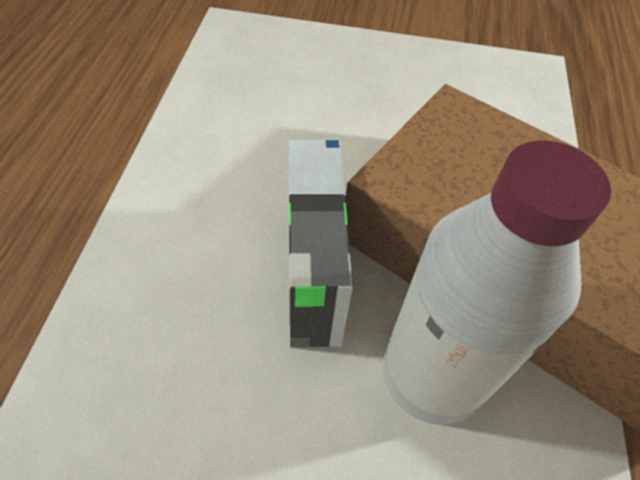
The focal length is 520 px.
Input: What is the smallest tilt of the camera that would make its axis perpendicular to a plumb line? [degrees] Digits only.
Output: 55
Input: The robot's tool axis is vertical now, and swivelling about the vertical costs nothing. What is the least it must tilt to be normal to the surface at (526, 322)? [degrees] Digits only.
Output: 64
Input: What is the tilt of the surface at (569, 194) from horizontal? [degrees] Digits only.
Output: 0
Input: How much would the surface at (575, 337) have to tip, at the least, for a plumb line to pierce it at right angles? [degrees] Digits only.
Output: 90
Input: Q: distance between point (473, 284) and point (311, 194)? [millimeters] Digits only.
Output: 109
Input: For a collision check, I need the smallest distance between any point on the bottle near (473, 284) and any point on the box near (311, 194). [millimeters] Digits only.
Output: 24
